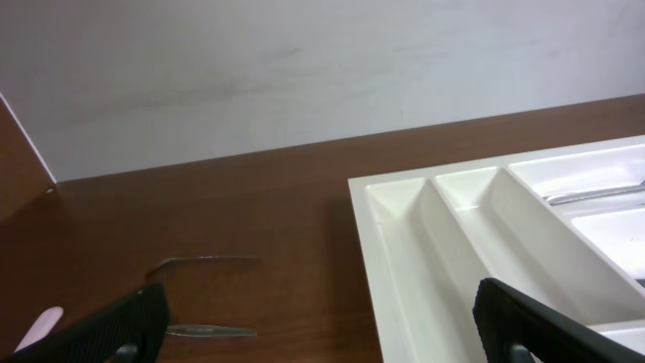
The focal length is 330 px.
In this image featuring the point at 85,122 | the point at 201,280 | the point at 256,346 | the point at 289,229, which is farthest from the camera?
the point at 85,122

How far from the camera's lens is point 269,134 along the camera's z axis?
0.613m

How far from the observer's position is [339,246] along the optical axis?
363 mm

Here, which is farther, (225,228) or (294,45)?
(294,45)

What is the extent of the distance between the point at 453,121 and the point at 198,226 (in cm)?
47.5

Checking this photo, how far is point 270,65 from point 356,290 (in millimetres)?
407

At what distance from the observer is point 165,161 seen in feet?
2.081

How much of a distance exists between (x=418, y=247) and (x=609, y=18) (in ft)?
1.750

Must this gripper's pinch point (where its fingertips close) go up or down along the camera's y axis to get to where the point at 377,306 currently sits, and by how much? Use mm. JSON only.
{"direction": "down", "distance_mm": 53}

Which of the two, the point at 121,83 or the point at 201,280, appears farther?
the point at 121,83

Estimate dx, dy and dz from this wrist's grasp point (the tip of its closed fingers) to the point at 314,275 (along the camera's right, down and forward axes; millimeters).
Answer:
(-8, 60, 234)

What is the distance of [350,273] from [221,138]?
1.316 ft

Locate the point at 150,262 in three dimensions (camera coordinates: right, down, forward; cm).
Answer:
(-20.5, 9.6, 38.6)

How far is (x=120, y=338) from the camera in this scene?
0.075 meters

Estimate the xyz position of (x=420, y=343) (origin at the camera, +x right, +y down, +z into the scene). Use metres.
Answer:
(0.076, 0.125, 0.253)

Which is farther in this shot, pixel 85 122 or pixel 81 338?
pixel 85 122

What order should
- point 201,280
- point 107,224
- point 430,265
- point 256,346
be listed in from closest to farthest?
point 256,346 → point 430,265 → point 201,280 → point 107,224

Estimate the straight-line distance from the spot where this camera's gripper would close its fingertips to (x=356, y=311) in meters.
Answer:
0.210

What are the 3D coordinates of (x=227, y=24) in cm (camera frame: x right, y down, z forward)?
(-15.4, -25.3, 52.2)

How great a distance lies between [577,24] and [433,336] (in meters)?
0.577

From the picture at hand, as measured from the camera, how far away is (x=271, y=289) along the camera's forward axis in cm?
32.2

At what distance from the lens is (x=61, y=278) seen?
386 mm

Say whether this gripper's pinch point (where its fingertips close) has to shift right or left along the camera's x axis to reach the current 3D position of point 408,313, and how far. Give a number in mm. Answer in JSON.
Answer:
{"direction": "right", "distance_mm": 74}

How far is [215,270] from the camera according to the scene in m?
0.359

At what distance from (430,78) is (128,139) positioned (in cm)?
56.4

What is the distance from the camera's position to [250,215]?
1.447 feet

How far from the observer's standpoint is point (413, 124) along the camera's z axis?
1.996 feet
